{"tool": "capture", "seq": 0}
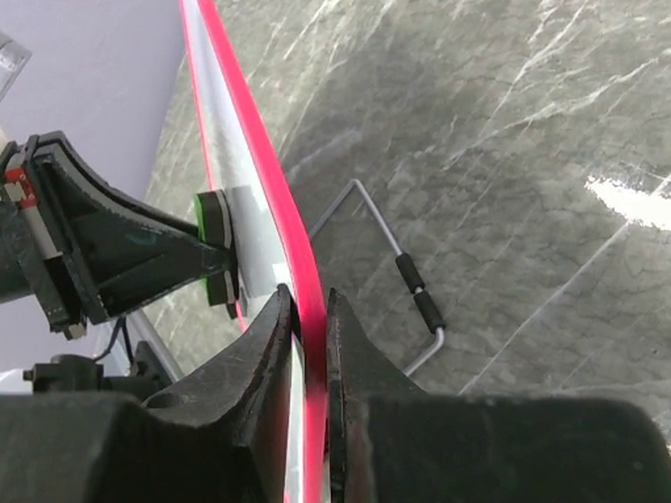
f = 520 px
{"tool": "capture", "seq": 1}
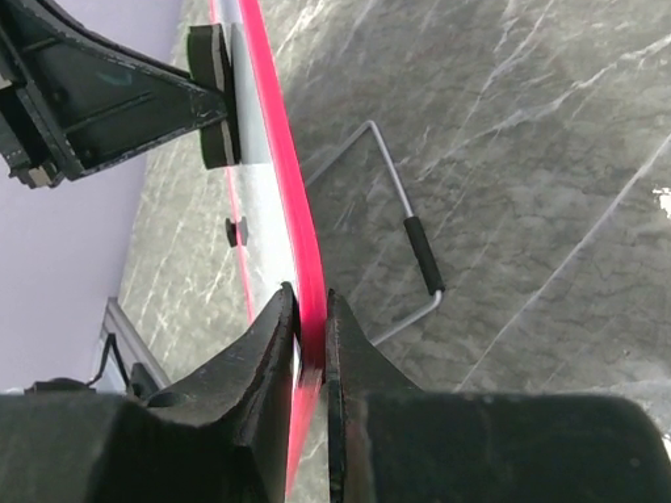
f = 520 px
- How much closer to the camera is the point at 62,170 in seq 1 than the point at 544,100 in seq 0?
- 3.7 centimeters
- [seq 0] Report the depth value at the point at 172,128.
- ~74.4 centimeters
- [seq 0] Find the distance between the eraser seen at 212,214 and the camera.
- ~30.7 centimeters
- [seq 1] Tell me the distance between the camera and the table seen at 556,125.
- ~26.5 centimeters
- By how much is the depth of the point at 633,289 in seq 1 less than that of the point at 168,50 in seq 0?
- 54.0 centimeters
